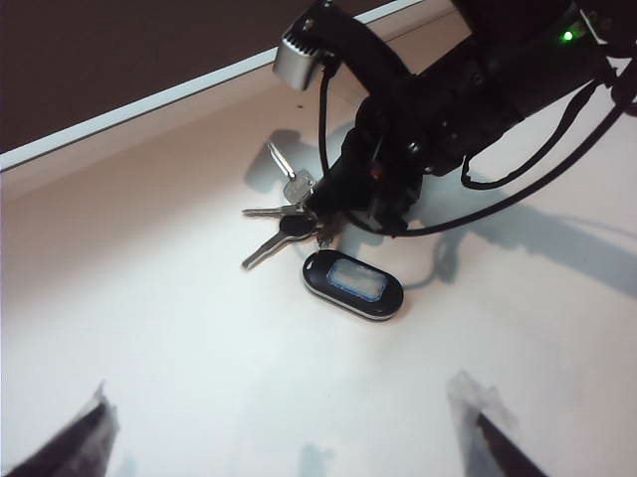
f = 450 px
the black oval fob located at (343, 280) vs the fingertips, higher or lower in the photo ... higher
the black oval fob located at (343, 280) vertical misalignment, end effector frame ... 0.086 m down
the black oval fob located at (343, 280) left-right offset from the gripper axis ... 0.019 m to the right
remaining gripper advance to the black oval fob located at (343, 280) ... 0.179 m
